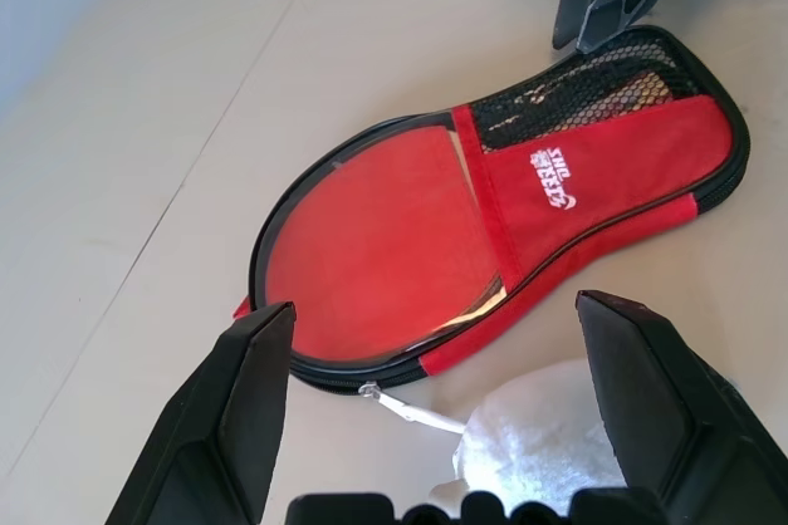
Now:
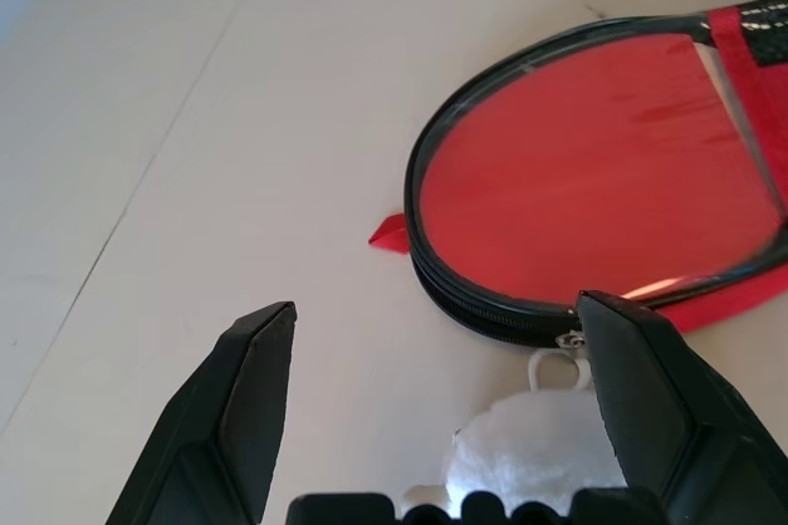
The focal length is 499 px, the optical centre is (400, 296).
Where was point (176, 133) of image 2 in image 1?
[243, 122]
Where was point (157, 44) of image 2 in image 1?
[229, 39]
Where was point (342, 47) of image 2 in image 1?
[400, 48]
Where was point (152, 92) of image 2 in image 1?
[223, 83]
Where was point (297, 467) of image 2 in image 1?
[336, 425]
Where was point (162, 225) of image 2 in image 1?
[227, 205]
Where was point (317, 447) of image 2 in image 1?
[355, 409]
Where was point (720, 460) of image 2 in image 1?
on the gripper
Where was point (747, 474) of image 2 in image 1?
on the gripper
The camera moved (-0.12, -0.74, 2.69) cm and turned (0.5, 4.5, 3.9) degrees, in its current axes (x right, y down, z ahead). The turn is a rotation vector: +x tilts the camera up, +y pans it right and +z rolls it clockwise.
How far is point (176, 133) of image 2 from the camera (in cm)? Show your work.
In image 1: (243, 122)
Lens distortion: small
With the camera's turn undone = (243, 122) rotated by (-0.5, -4.5, -3.9) degrees = (188, 135)
Shift in x = 188 - 176 = 12 px
Pixels from centre = 188 - 400 = -212 px
Depth = (focal length · move right - pixels from centre · move ahead) / shift = (499 · (-0.12) - (-212) · 2.69) / 12 = (-59.88 - (-570.28)) / 12 = 510.4 / 12 = 42.5 cm
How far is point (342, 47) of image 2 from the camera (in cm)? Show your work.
In image 1: (400, 48)
Lens distortion: small
With the camera's turn undone = (400, 48) rotated by (-0.5, -4.5, -3.9) degrees = (344, 54)
Shift in y = 54 - 47 = 7 px, too small to triangulate
Depth ≈ 39.0 cm
